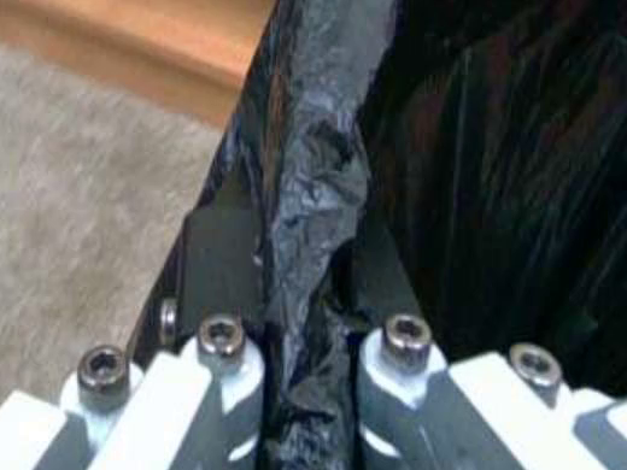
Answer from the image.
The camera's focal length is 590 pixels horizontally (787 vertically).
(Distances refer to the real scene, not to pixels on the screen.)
Q1. What distance is there between point (544, 154) and point (245, 7)?
A1. Around 0.452 metres.

Q2. Depth estimate for point (544, 154), please.
A2. Estimated at 0.220 metres.

Q3. What distance separates point (126, 236) from the camera?
A3. Roughly 0.503 metres.

Q4. What's the distance from my viewpoint to point (404, 456)?
A4. Close to 0.090 metres.

Q5. So how far away from us is point (245, 7) in this picture?
A5. Roughly 0.614 metres from the viewpoint.

Q6. Which is farther away in this picture, point (486, 450) or point (246, 325)?
A6. Looks like point (246, 325).

Q7. For this image, determine the depth of point (622, 282).
A7. Looks like 0.237 metres.

